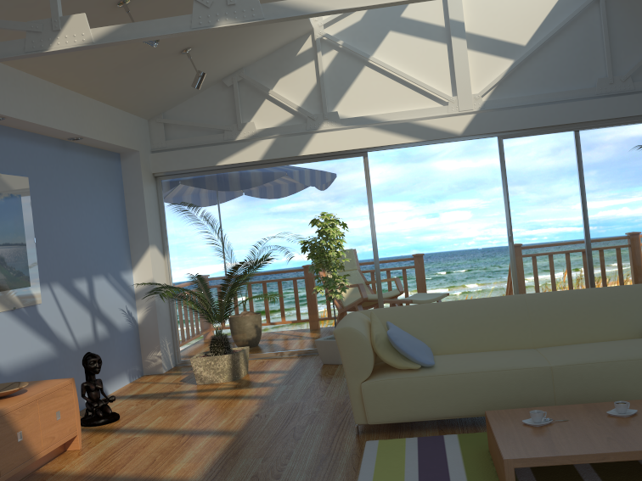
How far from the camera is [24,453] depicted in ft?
13.6

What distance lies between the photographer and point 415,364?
4414 mm

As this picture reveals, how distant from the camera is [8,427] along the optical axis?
4003 millimetres

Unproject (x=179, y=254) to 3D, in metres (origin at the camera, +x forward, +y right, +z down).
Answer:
(7.79, -1.46, 0.14)

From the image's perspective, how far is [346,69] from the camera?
7514 mm

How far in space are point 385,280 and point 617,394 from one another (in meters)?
4.75

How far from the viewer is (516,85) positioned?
7319 mm

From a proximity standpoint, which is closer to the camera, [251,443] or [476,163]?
[251,443]

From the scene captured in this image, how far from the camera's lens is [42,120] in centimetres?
544

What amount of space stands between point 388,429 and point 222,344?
254 centimetres

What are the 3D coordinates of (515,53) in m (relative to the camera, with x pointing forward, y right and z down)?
(7.31, 1.88, -1.81)

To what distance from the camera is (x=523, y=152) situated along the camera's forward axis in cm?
729

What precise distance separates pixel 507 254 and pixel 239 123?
7.60 metres

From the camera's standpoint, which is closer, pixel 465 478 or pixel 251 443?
pixel 465 478

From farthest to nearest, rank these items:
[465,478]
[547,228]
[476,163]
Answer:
1. [476,163]
2. [547,228]
3. [465,478]

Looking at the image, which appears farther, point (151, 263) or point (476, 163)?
point (476, 163)

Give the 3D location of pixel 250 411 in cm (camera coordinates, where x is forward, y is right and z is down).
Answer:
(537, -50, 122)

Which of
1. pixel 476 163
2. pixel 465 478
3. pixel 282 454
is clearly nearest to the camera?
pixel 465 478

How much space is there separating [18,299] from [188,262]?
2655 millimetres

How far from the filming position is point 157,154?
25.1 feet

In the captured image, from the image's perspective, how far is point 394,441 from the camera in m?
4.20

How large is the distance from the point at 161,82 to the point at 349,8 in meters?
3.73

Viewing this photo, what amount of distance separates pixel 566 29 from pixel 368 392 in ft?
15.1
